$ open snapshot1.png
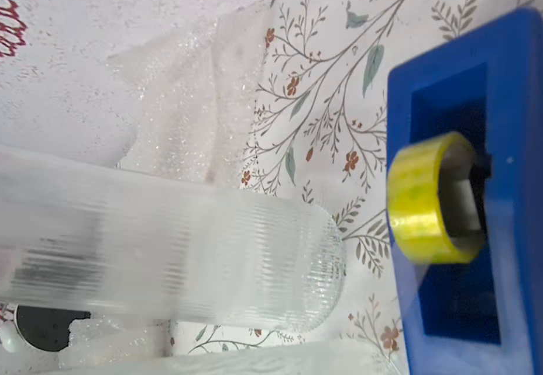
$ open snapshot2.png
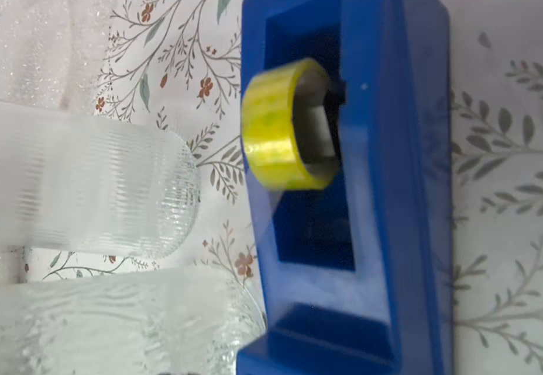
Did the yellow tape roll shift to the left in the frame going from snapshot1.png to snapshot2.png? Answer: Yes.
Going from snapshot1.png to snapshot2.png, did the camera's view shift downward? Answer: Yes.
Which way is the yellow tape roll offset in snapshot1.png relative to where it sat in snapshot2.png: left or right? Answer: Right.
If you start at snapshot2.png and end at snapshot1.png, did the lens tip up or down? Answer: Up.
